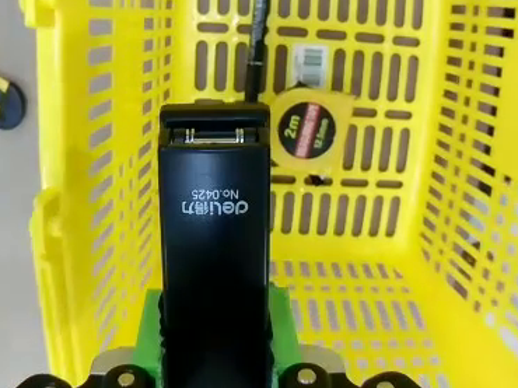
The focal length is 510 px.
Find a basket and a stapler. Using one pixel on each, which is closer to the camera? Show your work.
Basket: pixel (492, 94), depth: about 28.1 cm
Stapler: pixel (212, 278), depth: about 11.4 cm
Depths: 11.4 < 28.1
Closer to the camera: stapler
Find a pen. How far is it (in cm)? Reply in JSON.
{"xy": [261, 10], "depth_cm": 32.7}
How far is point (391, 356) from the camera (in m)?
0.28
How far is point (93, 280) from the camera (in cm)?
22.1
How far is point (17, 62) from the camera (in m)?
0.36
